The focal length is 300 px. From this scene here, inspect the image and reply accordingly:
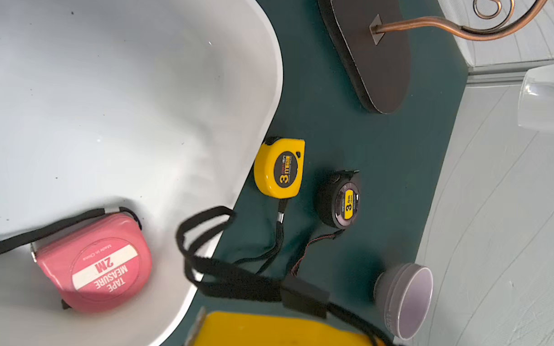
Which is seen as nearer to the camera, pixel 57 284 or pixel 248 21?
pixel 57 284

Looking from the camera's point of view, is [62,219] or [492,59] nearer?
[62,219]

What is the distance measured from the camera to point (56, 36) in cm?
20.1

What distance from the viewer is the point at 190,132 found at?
26.0 centimetres

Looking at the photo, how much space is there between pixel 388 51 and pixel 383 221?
23.3 centimetres

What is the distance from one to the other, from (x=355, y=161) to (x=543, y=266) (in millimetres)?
389

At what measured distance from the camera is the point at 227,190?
222mm

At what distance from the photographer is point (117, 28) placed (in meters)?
0.220

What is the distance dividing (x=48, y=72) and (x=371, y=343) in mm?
228

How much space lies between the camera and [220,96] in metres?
0.270

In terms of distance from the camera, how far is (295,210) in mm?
346

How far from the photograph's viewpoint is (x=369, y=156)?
0.421 m

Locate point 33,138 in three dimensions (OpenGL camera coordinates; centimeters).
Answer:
(-14.9, 1.9, -19.9)

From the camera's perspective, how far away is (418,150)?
51.1 cm

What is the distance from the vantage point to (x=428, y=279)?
476 millimetres

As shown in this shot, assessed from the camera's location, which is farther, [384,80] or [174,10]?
[384,80]

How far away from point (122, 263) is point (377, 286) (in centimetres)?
38.4

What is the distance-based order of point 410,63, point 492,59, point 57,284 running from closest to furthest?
point 57,284 < point 410,63 < point 492,59

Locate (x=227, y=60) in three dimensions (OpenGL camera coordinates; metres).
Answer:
(-0.041, 0.089, -0.268)

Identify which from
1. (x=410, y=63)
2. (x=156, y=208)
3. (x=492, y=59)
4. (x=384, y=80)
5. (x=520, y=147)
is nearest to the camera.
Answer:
(x=156, y=208)

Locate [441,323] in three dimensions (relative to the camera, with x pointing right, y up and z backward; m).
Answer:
(0.317, -0.271, -0.550)

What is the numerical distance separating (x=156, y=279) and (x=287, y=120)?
0.186 m

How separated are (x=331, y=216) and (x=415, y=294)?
9.92 inches
